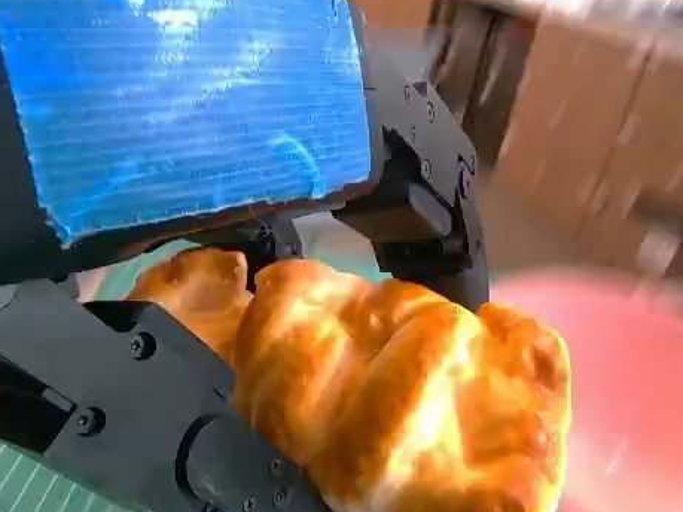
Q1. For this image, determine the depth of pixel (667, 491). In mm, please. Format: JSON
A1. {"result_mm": 296}

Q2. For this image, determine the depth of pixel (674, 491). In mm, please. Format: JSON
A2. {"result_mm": 295}

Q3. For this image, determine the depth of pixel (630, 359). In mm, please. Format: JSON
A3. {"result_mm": 326}

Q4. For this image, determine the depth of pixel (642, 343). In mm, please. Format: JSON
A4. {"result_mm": 323}

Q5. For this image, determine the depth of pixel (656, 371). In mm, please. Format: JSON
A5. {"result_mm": 320}

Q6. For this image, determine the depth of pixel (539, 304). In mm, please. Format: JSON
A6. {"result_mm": 326}

